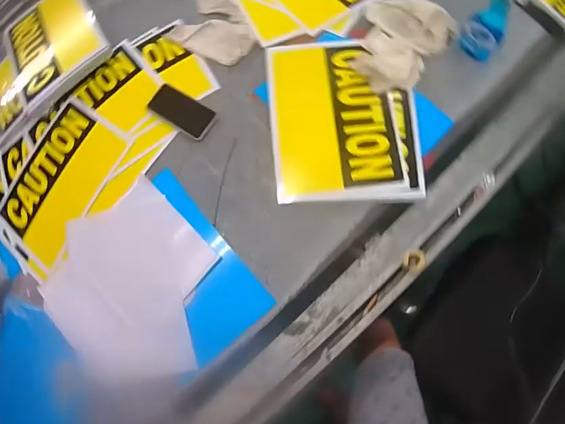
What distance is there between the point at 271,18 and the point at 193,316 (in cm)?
66.2

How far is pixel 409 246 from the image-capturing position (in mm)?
732

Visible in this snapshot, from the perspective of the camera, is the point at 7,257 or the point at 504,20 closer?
the point at 504,20

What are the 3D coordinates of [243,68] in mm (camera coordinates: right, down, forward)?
(-91, -312, 868)

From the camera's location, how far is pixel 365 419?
0.66 metres

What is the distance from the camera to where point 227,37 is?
34.69 inches

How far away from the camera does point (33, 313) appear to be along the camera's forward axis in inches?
30.21

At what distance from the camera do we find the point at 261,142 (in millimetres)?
821

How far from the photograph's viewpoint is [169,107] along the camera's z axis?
0.84 meters

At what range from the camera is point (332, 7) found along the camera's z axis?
0.88 m

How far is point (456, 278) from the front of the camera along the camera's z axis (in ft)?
3.38

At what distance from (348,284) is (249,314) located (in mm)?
191

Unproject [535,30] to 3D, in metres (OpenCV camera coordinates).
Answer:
(0.637, -0.480, 0.853)

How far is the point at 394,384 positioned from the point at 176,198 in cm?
54.7

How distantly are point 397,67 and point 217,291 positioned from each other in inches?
22.29

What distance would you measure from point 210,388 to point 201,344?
8.3cm

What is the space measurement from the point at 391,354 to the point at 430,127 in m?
0.47

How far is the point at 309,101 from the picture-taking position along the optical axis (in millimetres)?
813

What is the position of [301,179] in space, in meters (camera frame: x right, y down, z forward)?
(0.036, -0.061, 0.785)
